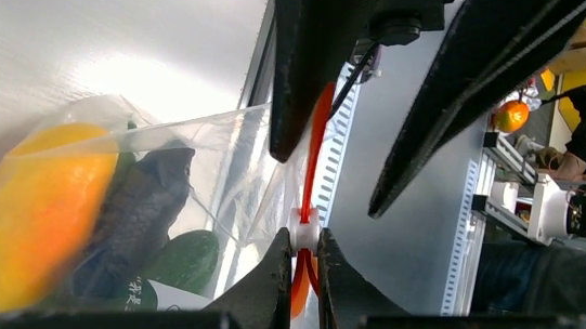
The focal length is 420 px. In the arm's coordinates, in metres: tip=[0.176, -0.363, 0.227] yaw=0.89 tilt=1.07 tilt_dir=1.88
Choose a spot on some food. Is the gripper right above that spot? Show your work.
Food: pixel (33, 220)
Where the gripper would land: (100, 201)
Gap right in the picture ≈ -0.043 m
Gap up in the picture ≈ -0.009 m
Picture right, in the arm's axes = (cos(yaw), sin(yaw)) = (cos(0.89), sin(0.89)) = (0.629, 0.777)
Picture up, in the arm's axes = (-sin(yaw), cos(yaw)) = (-0.777, 0.629)
Move = gap right * picture right + gap up * picture up = -0.043 * (0.629, 0.777) + (-0.009) * (-0.777, 0.629) = (-0.020, -0.039) m
Target = tip + move = (0.176, -0.363) + (-0.020, -0.039) = (0.156, -0.402) m
Length of the move = sqrt((-0.020)^2 + (-0.039)^2) = 0.044 m
Lined up (within 0.02 m)? 0.044 >= 0.02, so no
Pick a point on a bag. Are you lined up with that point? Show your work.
Bag: pixel (115, 210)
Where the gripper would land: (100, 201)
Gap right in the picture ≈ 0.015 m
Gap up in the picture ≈ -0.009 m
Picture right, in the arm's axes = (cos(yaw), sin(yaw)) = (cos(0.89), sin(0.89)) = (0.629, 0.777)
Picture up, in the arm's axes = (-sin(yaw), cos(yaw)) = (-0.777, 0.629)
Move = gap right * picture right + gap up * picture up = 0.015 * (0.629, 0.777) + (-0.009) * (-0.777, 0.629) = (0.016, 0.006) m
Target = tip + move = (0.176, -0.363) + (0.016, 0.006) = (0.192, -0.357) m
Length of the move = sqrt(0.016^2 + 0.006^2) = 0.017 m
Lined up (within 0.02 m)? 0.017 < 0.02, so yes
